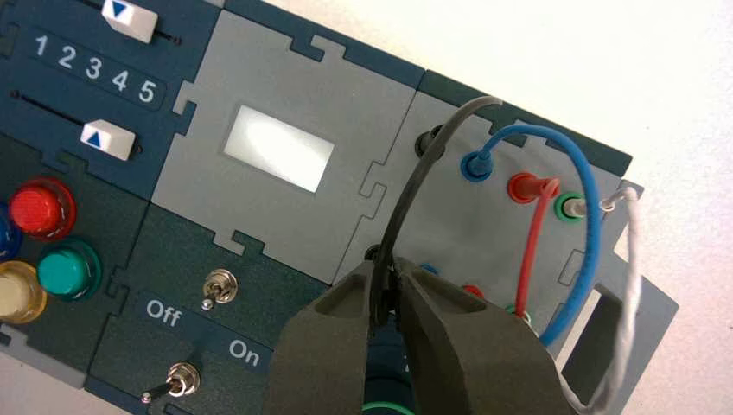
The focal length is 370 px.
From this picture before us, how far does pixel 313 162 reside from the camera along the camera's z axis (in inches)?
6.82

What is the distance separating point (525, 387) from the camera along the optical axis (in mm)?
69

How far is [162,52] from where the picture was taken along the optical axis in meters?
0.17

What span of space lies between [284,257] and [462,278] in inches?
3.34

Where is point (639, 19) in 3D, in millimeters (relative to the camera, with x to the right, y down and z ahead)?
(178, -122, 233)

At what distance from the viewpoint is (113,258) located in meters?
0.19

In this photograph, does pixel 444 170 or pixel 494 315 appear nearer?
pixel 494 315

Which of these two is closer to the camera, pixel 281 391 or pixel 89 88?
pixel 281 391

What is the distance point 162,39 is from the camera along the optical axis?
0.17 m

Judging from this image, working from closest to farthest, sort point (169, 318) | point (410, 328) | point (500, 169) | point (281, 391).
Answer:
point (281, 391) < point (410, 328) < point (500, 169) < point (169, 318)

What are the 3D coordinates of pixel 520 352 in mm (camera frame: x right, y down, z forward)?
(31, 28, 72)

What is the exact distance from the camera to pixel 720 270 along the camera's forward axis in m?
0.24

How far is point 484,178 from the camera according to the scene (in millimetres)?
164

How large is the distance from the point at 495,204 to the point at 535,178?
0.02m

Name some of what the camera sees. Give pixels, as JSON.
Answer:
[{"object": "open dark socket", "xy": [374, 253]}, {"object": "black wire", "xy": [406, 195]}]

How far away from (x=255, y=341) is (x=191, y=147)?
0.331 ft

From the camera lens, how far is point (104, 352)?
0.625 ft

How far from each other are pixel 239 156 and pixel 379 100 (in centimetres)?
7.1
